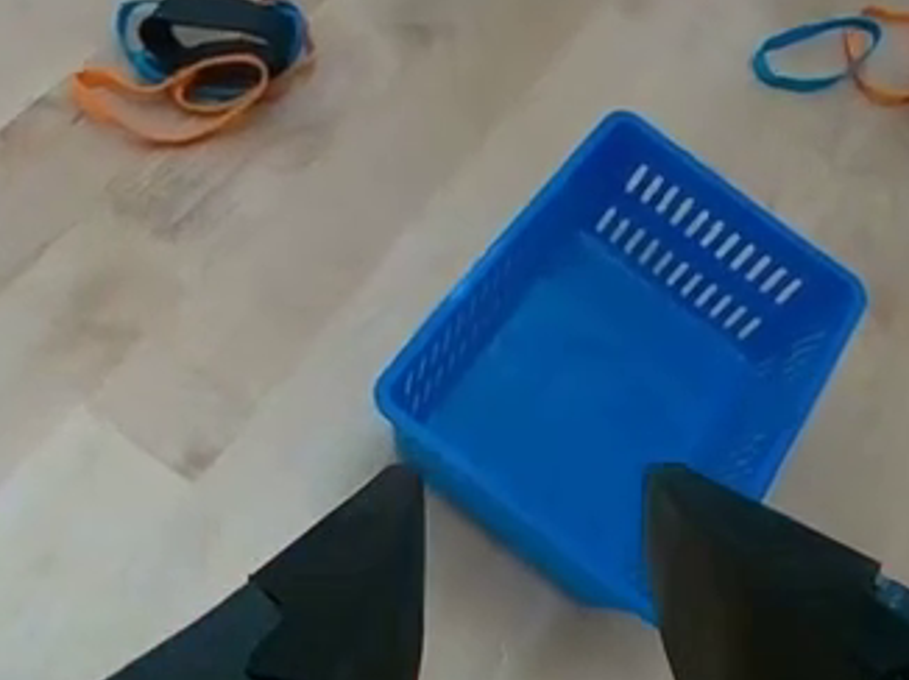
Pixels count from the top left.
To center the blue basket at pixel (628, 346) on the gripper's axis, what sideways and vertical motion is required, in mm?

Right 59 mm / down 60 mm.

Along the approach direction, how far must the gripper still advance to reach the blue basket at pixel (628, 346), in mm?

Approx. 237 mm.

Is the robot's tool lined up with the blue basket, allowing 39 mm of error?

No

